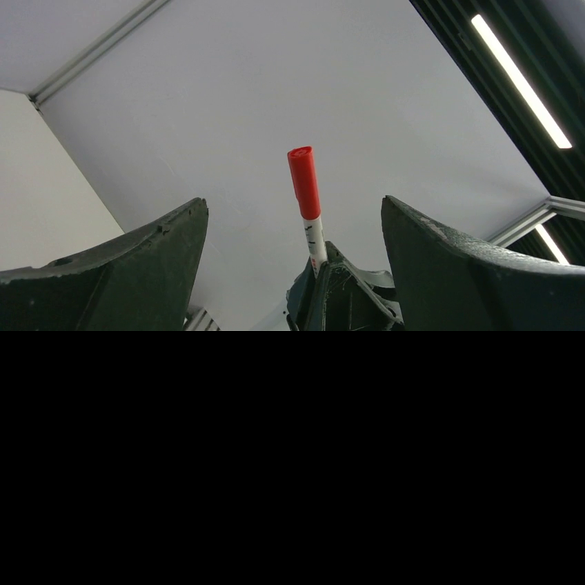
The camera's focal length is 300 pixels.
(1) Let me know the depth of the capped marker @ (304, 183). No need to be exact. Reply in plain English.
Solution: Roughly 0.15 m.
